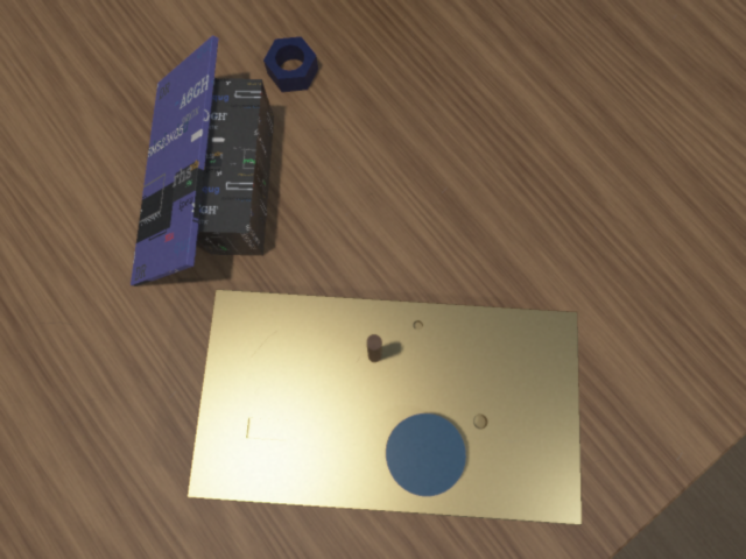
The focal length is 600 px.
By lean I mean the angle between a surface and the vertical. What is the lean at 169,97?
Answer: ~45 degrees
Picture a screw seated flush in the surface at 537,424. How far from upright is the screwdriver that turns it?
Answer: ~0 degrees
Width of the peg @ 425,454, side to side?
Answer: ~39 mm
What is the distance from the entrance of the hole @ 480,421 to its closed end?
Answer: ~7 mm
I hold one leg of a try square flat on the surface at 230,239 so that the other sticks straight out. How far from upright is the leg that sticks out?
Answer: ~90 degrees
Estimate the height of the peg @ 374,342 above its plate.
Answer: ~49 mm
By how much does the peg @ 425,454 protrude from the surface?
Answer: ~18 mm
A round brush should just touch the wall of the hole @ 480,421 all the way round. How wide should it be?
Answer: ~8 mm
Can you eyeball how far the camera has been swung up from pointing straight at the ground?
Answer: ~15 degrees
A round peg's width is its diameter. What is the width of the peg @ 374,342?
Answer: ~7 mm
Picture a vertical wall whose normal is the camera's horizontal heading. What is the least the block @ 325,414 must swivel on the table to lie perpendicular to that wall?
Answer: ~85 degrees
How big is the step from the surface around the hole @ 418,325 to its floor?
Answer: ~6 mm
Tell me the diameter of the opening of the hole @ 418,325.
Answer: ~5 mm
